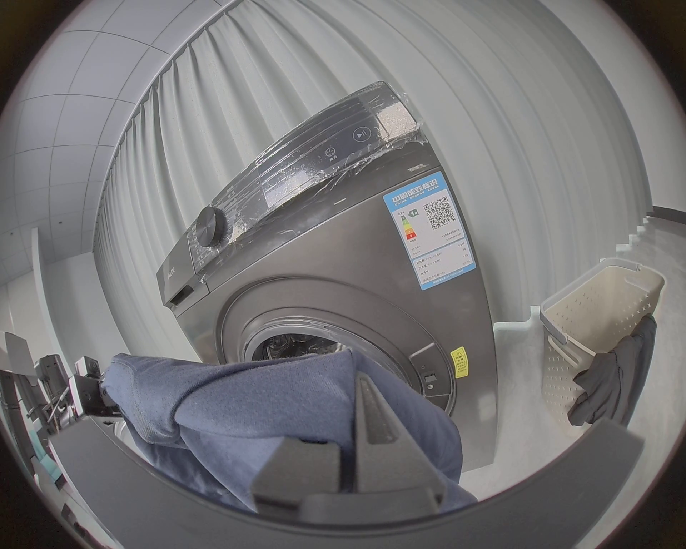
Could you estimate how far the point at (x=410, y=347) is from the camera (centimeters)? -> 22.8
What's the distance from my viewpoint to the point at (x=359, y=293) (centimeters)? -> 22.2
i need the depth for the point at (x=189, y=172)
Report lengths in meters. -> 0.797
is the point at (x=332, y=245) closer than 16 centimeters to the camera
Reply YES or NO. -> NO
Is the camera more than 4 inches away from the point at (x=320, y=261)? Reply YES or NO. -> YES
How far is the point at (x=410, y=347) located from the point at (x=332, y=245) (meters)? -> 0.166
